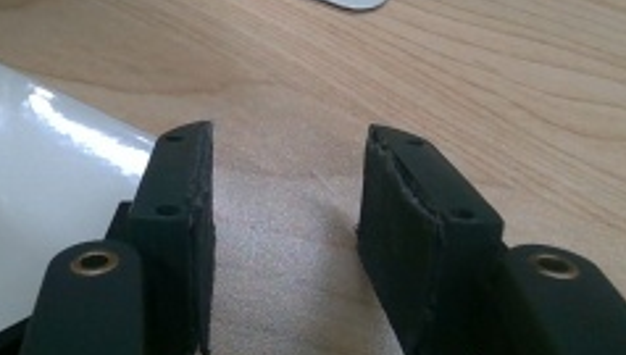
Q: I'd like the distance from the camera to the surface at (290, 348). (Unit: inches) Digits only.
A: 4.0
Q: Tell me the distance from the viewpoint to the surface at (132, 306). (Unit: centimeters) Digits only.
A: 6.0
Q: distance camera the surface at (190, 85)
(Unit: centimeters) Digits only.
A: 12.5
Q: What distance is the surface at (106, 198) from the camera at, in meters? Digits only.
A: 0.109
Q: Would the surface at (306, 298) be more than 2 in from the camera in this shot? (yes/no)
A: yes
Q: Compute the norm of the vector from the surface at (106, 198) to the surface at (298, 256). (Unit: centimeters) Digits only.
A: 3.9
